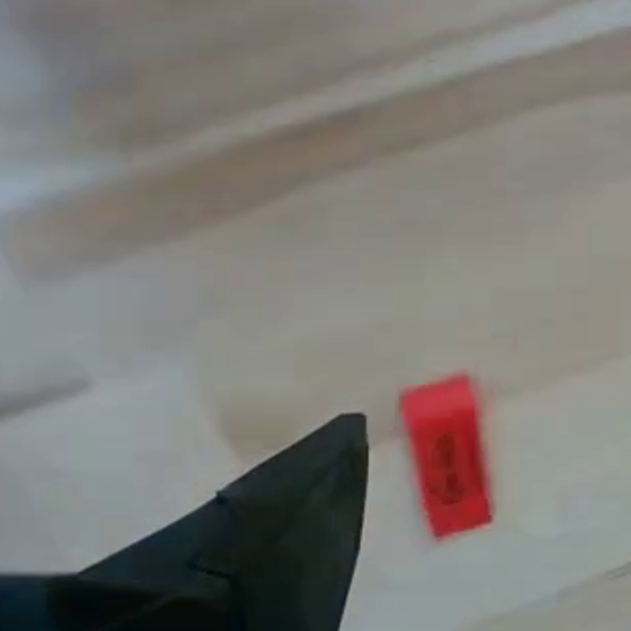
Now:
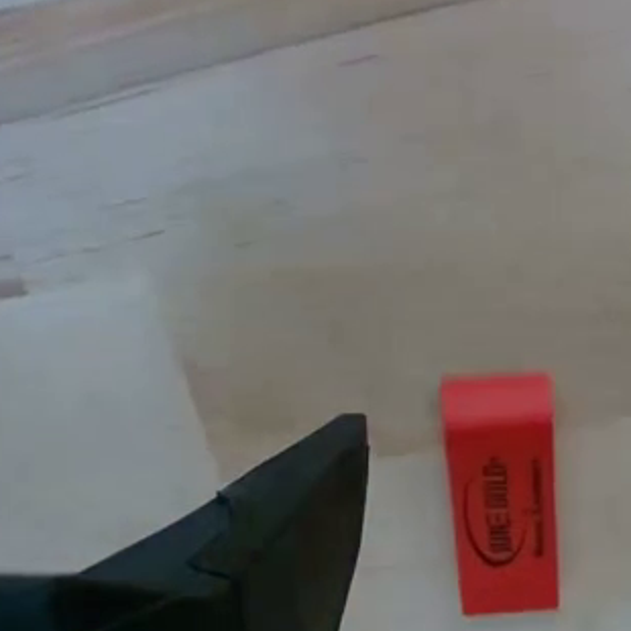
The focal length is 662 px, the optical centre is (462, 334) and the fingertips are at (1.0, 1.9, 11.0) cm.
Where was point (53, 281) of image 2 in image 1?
[108, 372]
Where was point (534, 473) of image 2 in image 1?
[470, 441]
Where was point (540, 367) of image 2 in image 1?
[462, 372]
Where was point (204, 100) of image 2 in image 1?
[220, 237]
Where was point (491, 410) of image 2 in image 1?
[438, 406]
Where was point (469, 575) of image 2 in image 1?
[432, 512]
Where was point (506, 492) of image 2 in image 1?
[454, 457]
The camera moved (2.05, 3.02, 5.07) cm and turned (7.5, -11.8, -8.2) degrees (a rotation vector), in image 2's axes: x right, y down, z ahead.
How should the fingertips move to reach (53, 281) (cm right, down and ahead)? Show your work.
In image 1: (108, 372)
Lens distortion: small
Without the rotation = (108, 372) rotated by (-7.5, 11.8, 8.2) degrees = (257, 415)
Parallax in x = 257 - 53 = 204 px
Pixels from centre = 257 - 462 = -205 px
Depth = (focal length · move right - pixels from centre · move ahead) / parallax = (662 · 2.05 - (-205) · 5.07) / 204 = (1357.1 - (-1039.35)) / 204 = 2396.45 / 204 = 11.7 cm
Right of the camera = (x - centre x) · depth / focal length = (53 - 462) · 11.7 / 662 = -7.2 cm
Down from the camera = (y - centre y) · depth / focal length = (281 - 334) · 11.7 / 662 = -0.9 cm
Offset = (right, down, depth) - fingertips = (-7.2, -0.9, 11.7) - (1.0, 1.9, 11.0) = (-8.2, -2.8, 0.7) cm
Between the fingers? no
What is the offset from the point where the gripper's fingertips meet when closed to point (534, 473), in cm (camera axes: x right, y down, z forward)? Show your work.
In image 1: (470, 441)
Lens distortion: small
Without the rotation = (470, 441) rotated by (-7.5, 11.8, 8.2) degrees = (588, 546)
Parallax in y = 546 - 473 = 73 px
Pixels from centre = 546 - 334 = 212 px
Depth = (focal length · move down - pixels from centre · move ahead) / parallax = (662 · 3.02 - 212 · 5.07) / 73 = (1999.24 - 1074.84) / 73 = 924.4 / 73 = 12.7 cm
Right of the camera = (x - centre x) · depth / focal length = (534 - 462) · 12.7 / 662 = 1.4 cm
Down from the camera = (y - centre y) · depth / focal length = (473 - 334) · 12.7 / 662 = 2.7 cm
Offset = (right, down, depth) - fingertips = (1.4, 2.7, 12.7) - (1.0, 1.9, 11.0) = (0.4, 0.8, 1.7) cm
Between the fingers? maybe
